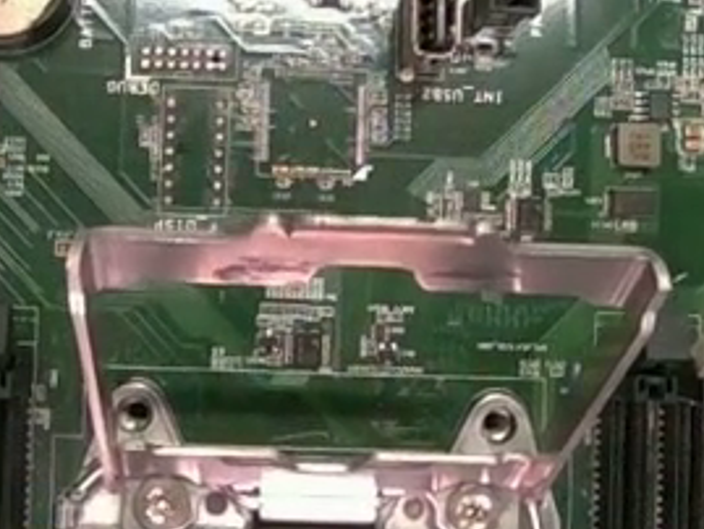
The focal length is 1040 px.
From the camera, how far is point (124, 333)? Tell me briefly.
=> Looks like 6.2 inches.
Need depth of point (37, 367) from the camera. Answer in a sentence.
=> That's 6.1 inches.
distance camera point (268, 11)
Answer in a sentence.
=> It's roughly 6.4 inches from the lens.
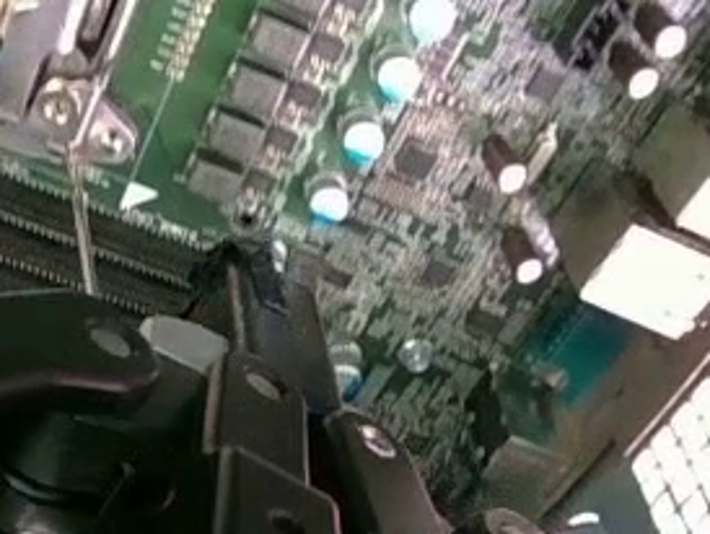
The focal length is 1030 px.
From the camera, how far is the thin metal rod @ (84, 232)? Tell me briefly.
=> Looks like 8.5 inches.
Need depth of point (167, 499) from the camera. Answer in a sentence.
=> That's 4.0 inches.
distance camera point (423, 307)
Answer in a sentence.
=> It's roughly 9.4 inches from the lens.
